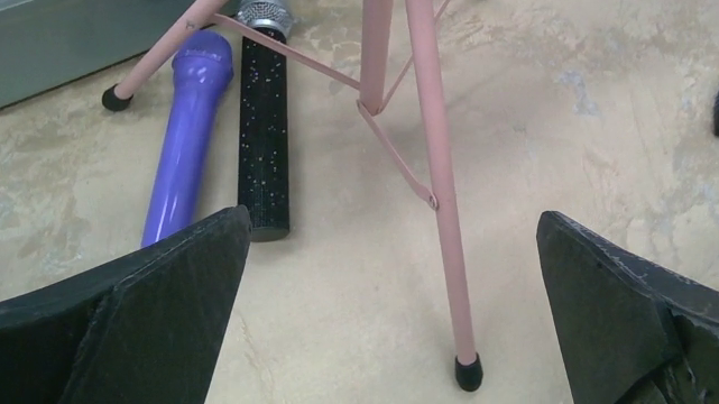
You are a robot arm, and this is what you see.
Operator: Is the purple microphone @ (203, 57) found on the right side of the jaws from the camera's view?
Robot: no
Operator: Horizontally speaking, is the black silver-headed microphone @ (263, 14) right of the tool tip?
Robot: no
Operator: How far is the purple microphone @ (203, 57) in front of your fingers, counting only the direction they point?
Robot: 23.9 cm forward.
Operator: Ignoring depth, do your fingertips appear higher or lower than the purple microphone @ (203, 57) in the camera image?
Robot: Lower.
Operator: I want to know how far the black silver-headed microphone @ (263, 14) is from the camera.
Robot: About 43.2 cm.
